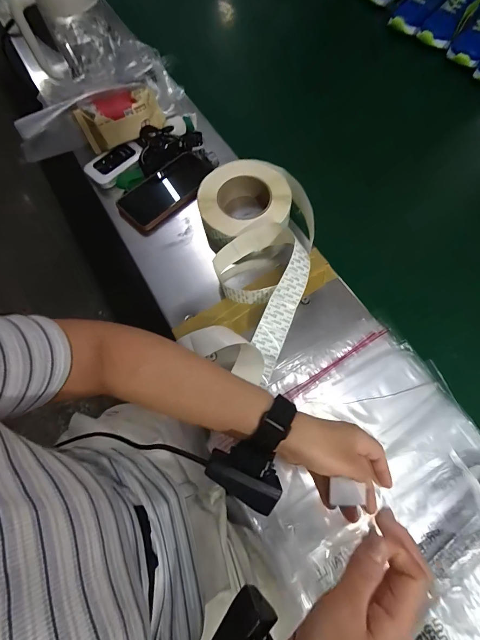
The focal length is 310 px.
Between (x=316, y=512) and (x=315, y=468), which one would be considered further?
(x=316, y=512)

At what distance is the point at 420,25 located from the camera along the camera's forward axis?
645mm

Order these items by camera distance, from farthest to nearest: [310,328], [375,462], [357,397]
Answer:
1. [310,328]
2. [357,397]
3. [375,462]

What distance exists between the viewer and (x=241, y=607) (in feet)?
0.836

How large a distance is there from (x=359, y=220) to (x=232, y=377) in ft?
2.633

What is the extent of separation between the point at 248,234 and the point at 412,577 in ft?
1.223

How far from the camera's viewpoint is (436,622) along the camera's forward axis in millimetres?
267

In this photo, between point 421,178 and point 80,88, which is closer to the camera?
point 80,88

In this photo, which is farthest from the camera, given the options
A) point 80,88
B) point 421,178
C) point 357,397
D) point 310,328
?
point 421,178

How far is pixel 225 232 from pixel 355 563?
375 millimetres

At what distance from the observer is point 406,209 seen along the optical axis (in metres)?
0.885

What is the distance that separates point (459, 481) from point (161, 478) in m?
0.341

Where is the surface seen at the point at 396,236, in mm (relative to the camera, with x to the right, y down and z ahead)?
(486, -261, 929)

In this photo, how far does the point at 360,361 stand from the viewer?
389mm

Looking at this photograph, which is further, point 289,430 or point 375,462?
point 375,462

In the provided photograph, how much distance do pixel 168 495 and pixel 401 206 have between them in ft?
3.072

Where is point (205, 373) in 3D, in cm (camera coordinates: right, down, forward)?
(-3.3, 5.3, 31.1)

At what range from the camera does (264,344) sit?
398mm

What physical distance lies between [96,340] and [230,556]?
329 mm

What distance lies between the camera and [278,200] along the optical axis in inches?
17.00

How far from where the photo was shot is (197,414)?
1.006 ft

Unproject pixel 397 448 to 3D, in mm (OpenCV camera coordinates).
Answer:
(184, 149, 356)

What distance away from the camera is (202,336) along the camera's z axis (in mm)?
410
